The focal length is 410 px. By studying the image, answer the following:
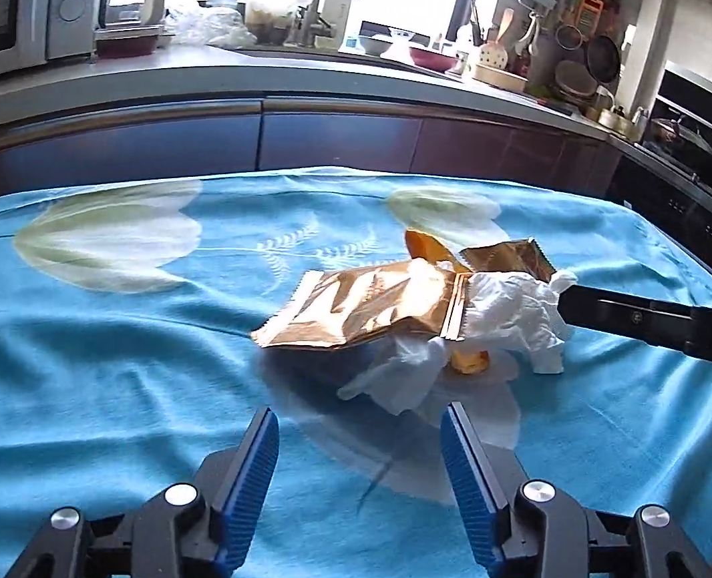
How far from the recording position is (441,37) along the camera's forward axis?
1.419 m

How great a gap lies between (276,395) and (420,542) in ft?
0.301

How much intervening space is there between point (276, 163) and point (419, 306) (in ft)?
1.687

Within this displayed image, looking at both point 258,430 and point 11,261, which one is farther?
point 11,261

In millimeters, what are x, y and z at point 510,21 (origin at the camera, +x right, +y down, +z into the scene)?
(604, -1066, 1294)

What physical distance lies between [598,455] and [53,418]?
276 mm

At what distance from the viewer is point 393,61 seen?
113.9 centimetres

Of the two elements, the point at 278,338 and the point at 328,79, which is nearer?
the point at 278,338

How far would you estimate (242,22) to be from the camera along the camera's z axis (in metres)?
0.852

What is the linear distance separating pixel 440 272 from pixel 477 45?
1561 mm

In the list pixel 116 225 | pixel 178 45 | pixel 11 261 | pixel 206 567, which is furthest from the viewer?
pixel 178 45

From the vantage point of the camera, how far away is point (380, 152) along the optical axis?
0.743m

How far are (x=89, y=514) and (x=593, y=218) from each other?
0.586 metres

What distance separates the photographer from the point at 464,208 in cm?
39.3

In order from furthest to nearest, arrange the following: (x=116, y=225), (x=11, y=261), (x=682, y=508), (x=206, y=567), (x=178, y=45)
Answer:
(x=178, y=45), (x=116, y=225), (x=11, y=261), (x=682, y=508), (x=206, y=567)

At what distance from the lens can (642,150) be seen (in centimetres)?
122.1

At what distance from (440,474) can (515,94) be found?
142.6cm

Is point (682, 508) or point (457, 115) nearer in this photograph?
point (682, 508)

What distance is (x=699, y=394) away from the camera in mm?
244

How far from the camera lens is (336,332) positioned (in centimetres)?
18.9

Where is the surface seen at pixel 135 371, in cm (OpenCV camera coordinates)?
(-10.5, 3.8, 17.4)

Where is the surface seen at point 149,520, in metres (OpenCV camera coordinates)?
(-0.040, 0.044, 0.063)

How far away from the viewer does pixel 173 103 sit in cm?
47.4
